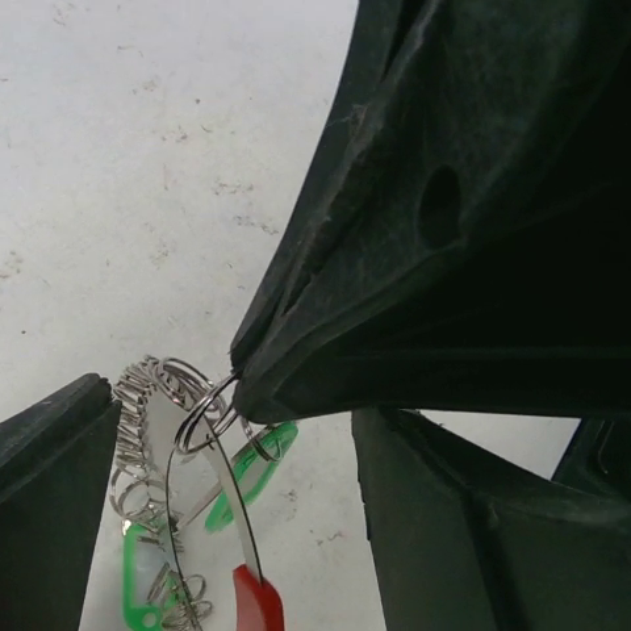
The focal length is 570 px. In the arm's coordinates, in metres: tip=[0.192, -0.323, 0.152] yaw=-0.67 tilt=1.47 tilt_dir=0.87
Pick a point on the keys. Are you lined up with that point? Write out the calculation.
Keys: pixel (141, 567)
Where the gripper would land if lowered vertically: (229, 387)
Gap right in the picture ~ -0.005 m
Gap up in the picture ~ -0.021 m
Picture right, in the arm's axes = (cos(yaw), sin(yaw)) = (cos(-0.67), sin(-0.67)) = (0.784, -0.621)
Picture up, in the arm's axes = (-sin(yaw), cos(yaw)) = (0.621, 0.784)
Move = gap right * picture right + gap up * picture up = -0.005 * (0.784, -0.621) + (-0.021) * (0.621, 0.784) = (-0.017, -0.013) m
Goal = tip + move = (0.192, -0.323) + (-0.017, -0.013) = (0.175, -0.336) m
Distance to move = sqrt((-0.017)**2 + (-0.013)**2) = 0.021 m
Lined up (within 0.02 m)? 0.021 >= 0.02, so no
